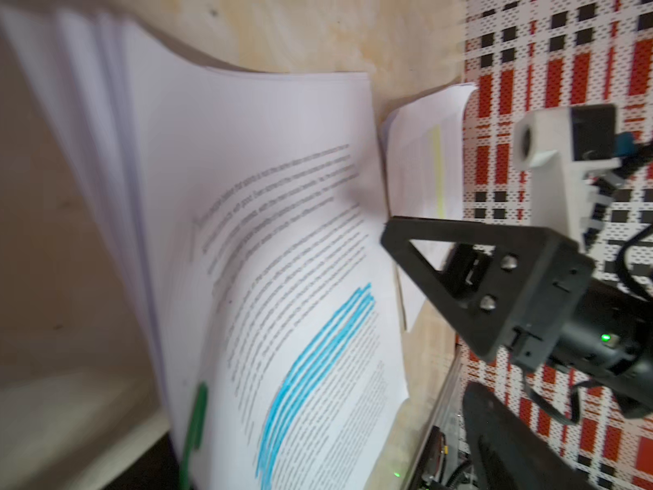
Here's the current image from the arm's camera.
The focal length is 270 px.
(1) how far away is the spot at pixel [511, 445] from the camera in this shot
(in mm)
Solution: 66 mm
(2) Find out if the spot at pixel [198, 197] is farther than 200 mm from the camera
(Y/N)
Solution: N
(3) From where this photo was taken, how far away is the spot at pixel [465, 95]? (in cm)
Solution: 42.0 cm
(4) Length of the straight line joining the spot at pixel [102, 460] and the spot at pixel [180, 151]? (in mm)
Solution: 95 mm
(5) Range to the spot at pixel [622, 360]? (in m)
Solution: 0.147 m
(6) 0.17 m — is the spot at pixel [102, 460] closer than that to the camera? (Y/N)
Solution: Y
